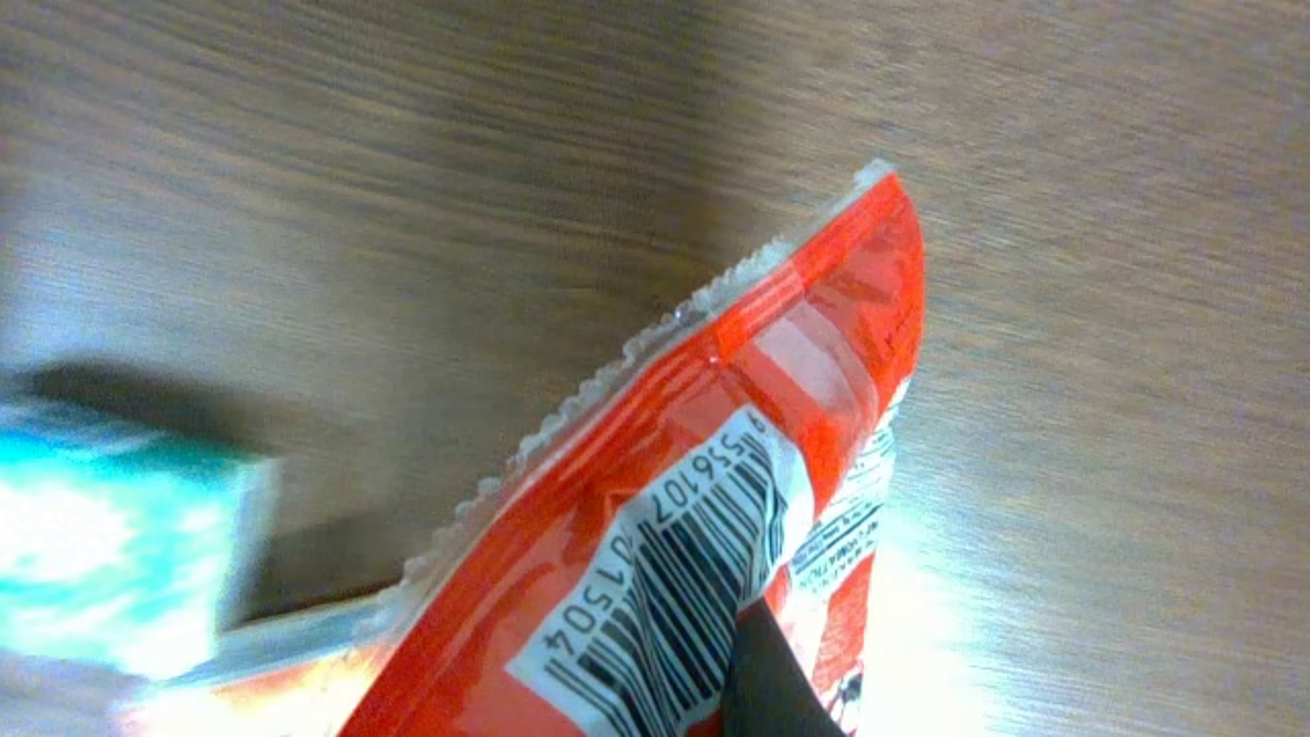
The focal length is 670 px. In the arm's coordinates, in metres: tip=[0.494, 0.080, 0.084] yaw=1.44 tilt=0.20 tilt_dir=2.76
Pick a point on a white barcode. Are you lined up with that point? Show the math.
White barcode: at (656, 594)
Going straight down, the gripper lands at: (634, 419)
Offset right in the picture ~ 0.000 m
Offset up in the picture ~ 0.014 m, after correcting for the viewing angle (in raw pixels, the point is below the landing spot)
Picture right, in the arm's axes = (cos(yaw), sin(yaw)) = (cos(1.44), sin(1.44)) = (0.130, 0.991)
Picture up, in the arm's axes = (-sin(yaw), cos(yaw)) = (-0.991, 0.130)
Move = offset right * picture right + offset up * picture up = 0.000 * (0.130, 0.991) + 0.014 * (-0.991, 0.130) = (-0.014, 0.002) m
New position = tip + move = (0.494, 0.080) + (-0.014, 0.002) = (0.480, 0.082) m
Length of the move = sqrt((-0.014)**2 + 0.002**2) = 0.014 m
Lined up (within 0.02 m)? 0.014 < 0.02, so yes
